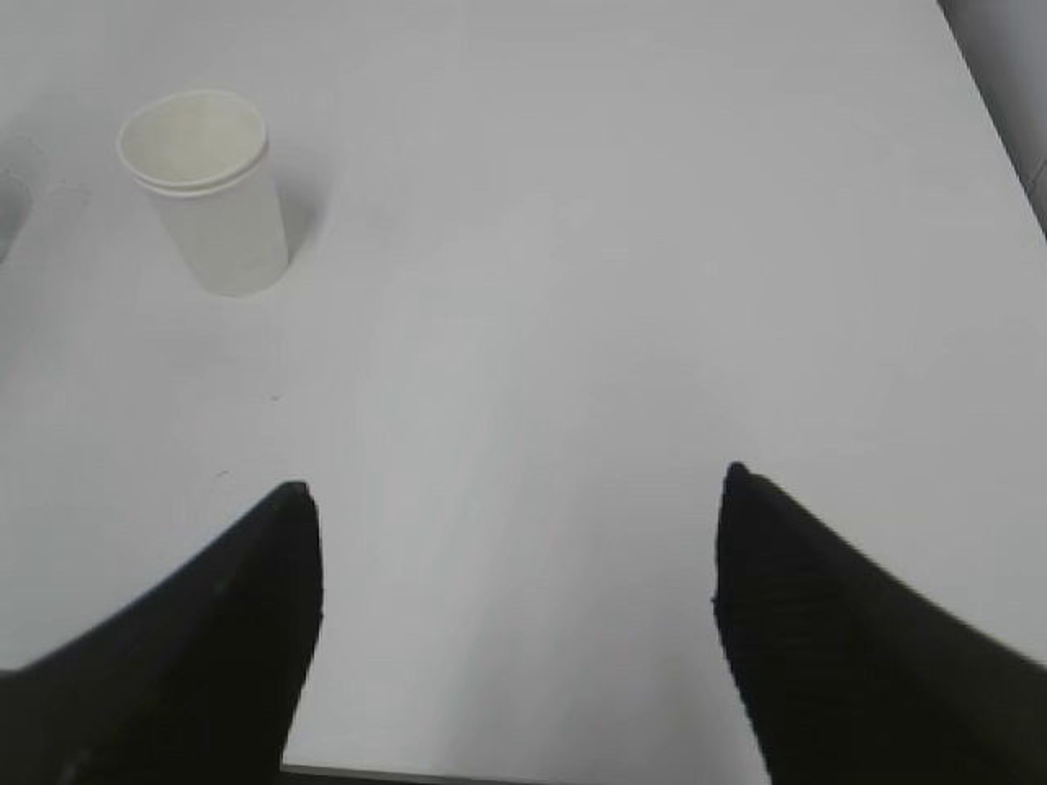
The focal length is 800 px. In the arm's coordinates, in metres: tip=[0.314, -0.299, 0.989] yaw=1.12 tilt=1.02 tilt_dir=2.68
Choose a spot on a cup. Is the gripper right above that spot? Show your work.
Cup: pixel (205, 187)
Spot straight below the gripper: (497, 760)
Gap right in the image: about -0.139 m
Gap up in the image: about 0.237 m
Image right, in the arm's axes = (cos(yaw), sin(yaw)) = (cos(1.12), sin(1.12)) = (0.436, 0.900)
Image up, in the arm's axes = (-sin(yaw), cos(yaw)) = (-0.900, 0.436)
Move = gap right * image right + gap up * image up = -0.139 * (0.436, 0.900) + 0.237 * (-0.900, 0.436) = (-0.274, -0.022) m
Goal = tip + move = (0.314, -0.299) + (-0.274, -0.022) = (0.040, -0.321) m
Distance to move = sqrt((-0.274)^2 + (-0.022)^2) = 0.275 m
Lined up (within 0.02 m)? 0.275 >= 0.02, so no
